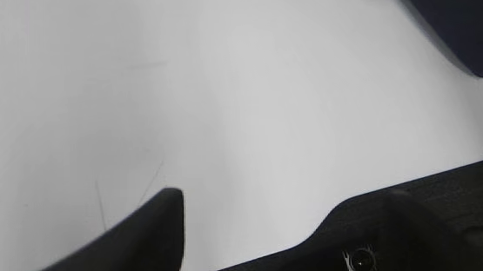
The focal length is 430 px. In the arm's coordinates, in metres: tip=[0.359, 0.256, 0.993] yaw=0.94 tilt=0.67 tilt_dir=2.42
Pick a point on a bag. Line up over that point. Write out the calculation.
Bag: at (470, 3)
Spot straight below the gripper: (259, 247)
Error right in the image ≈ 0.173 m
Error up in the image ≈ 0.203 m
Image right, in the arm's axes = (cos(yaw), sin(yaw)) = (cos(0.94), sin(0.94)) = (0.590, 0.808)
Image up, in the arm's axes = (-sin(yaw), cos(yaw)) = (-0.808, 0.590)
Move = error right * image right + error up * image up = 0.173 * (0.590, 0.808) + 0.203 * (-0.808, 0.590) = (-0.062, 0.260) m
Goal = tip + move = (0.359, 0.256) + (-0.062, 0.260) = (0.297, 0.516) m
Length of the move = sqrt((-0.062)^2 + 0.260^2) = 0.267 m
Lined up to begin with (within 0.02 m)? 0.267 >= 0.02, so no
